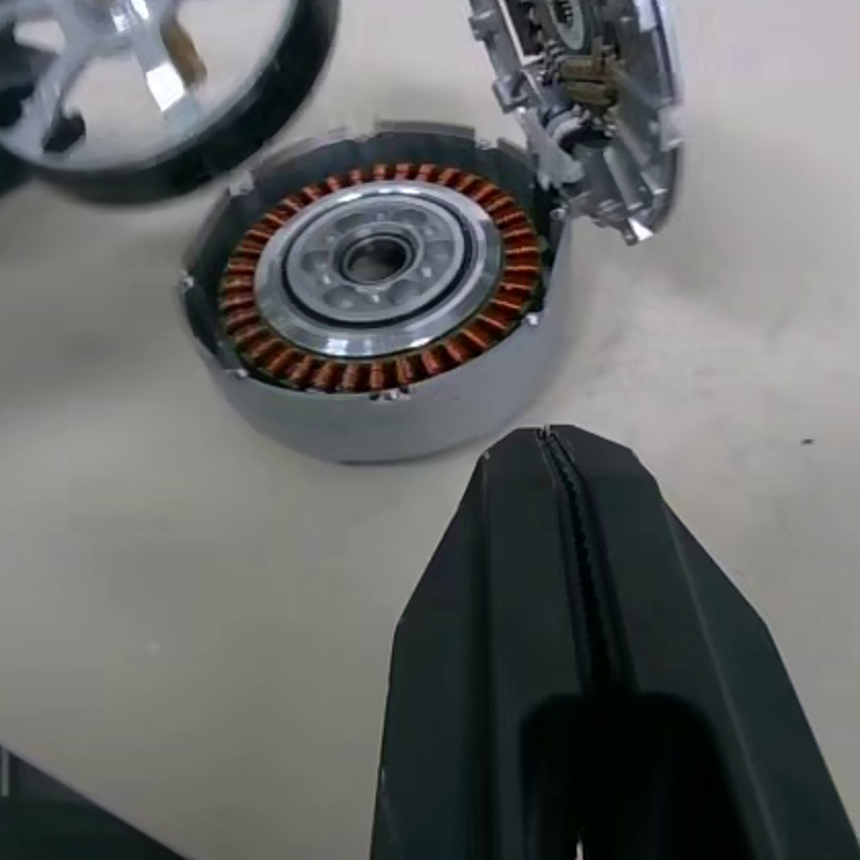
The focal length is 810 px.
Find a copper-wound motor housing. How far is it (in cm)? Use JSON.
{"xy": [358, 376], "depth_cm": 17.7}
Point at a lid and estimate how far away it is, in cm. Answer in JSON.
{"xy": [575, 37], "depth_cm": 15.7}
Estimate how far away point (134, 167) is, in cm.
16.6
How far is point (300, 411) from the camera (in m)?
0.172
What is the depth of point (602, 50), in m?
0.146
